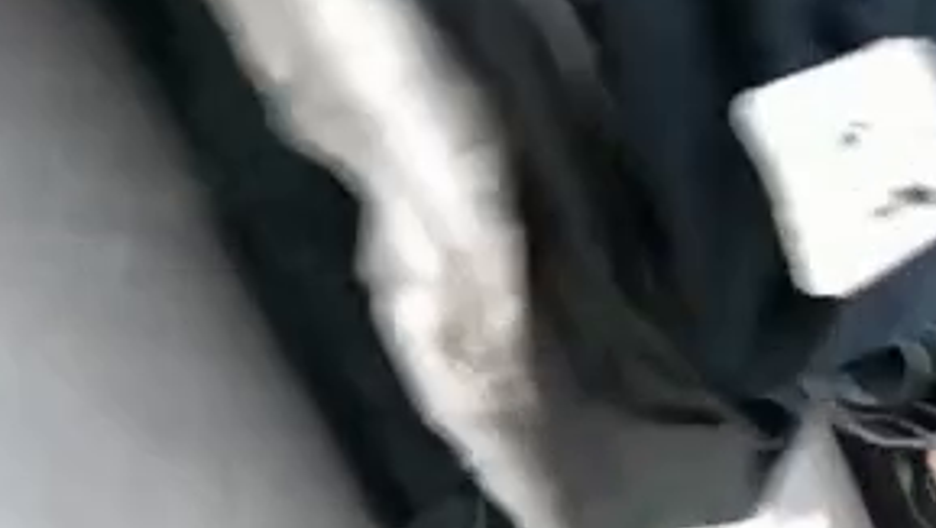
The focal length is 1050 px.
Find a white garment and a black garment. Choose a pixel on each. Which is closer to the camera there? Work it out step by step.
White garment: at (377, 102), depth ≈ 19.3 cm
Black garment: at (283, 202), depth ≈ 21.5 cm
Depths: 19.3 < 21.5
Answer: white garment
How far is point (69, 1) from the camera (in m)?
0.235
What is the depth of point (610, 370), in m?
0.219
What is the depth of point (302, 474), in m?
0.263
